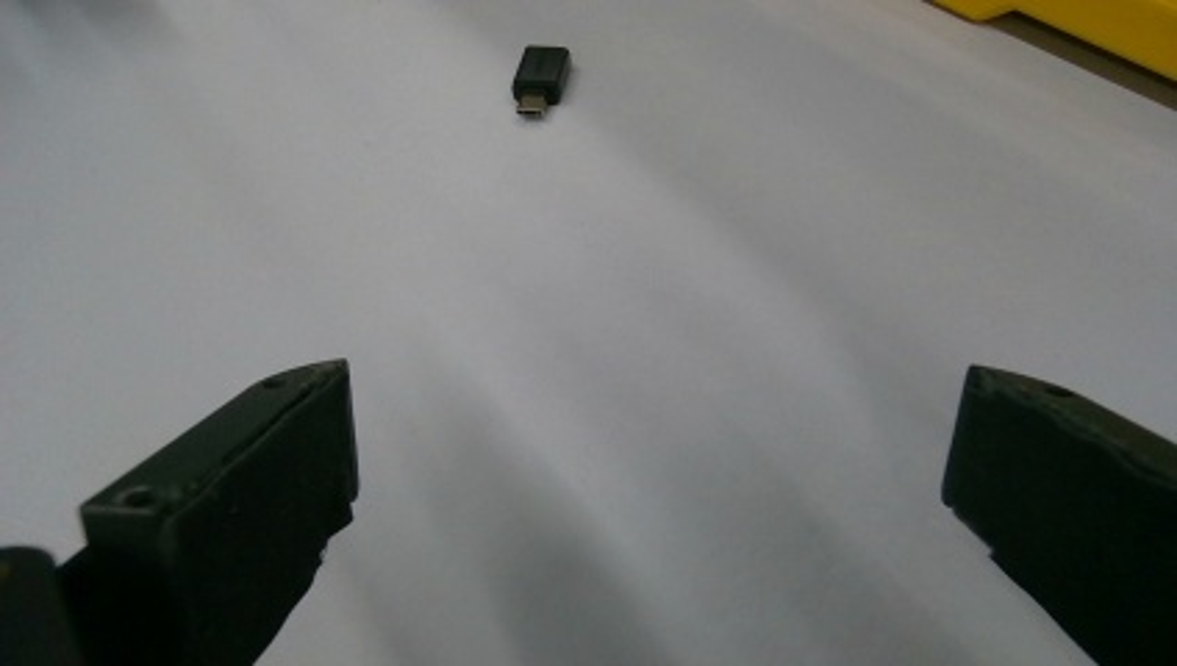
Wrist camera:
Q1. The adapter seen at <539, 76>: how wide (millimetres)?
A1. 15 mm

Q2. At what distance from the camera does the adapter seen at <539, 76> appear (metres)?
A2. 0.180 m

